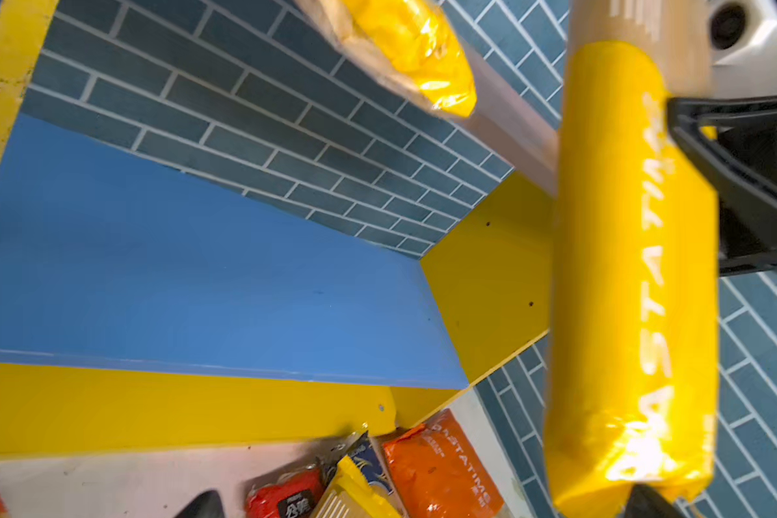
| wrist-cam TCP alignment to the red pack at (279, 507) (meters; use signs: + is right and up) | [-0.14, -0.32] |
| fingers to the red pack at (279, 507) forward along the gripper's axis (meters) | 0.22 |
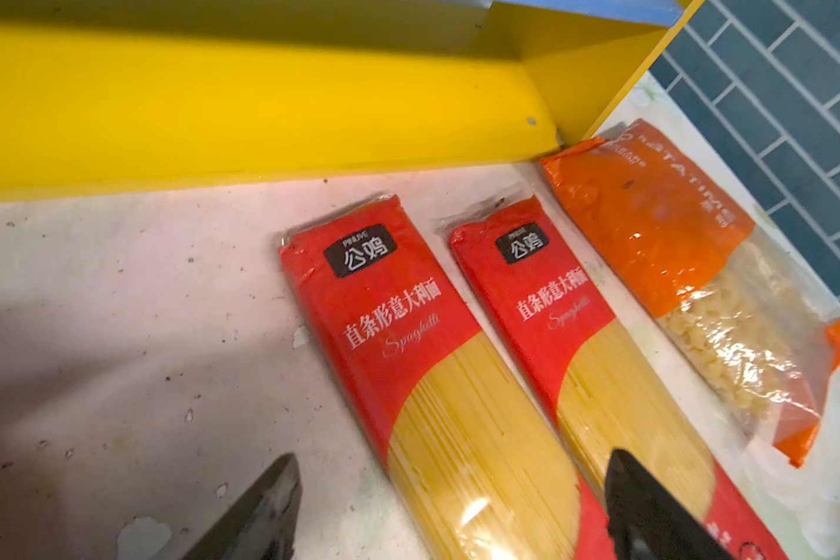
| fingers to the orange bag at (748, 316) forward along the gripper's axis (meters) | 0.18 |
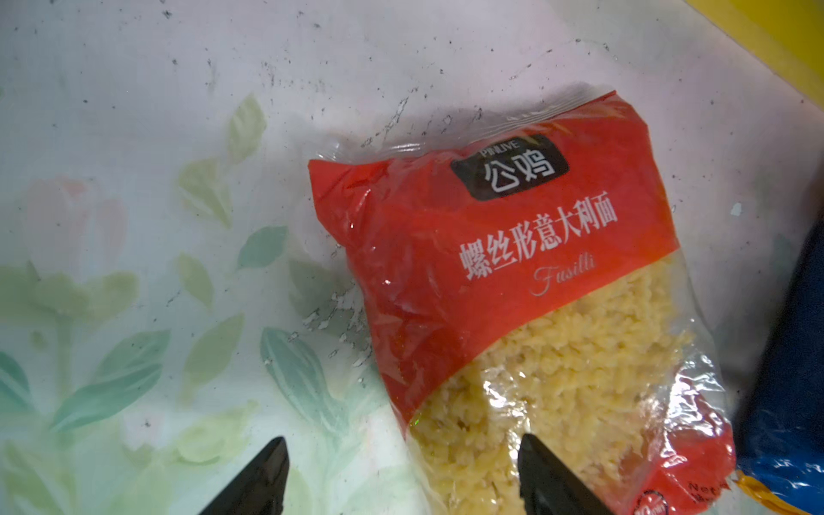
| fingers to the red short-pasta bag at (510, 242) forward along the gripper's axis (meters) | 0.04 |
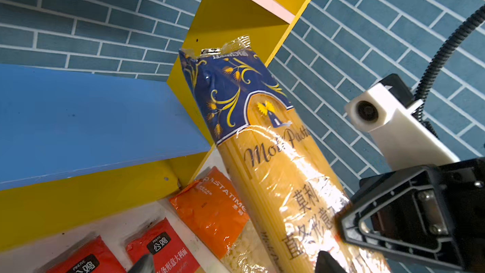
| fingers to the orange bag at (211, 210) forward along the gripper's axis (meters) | 0.30 |
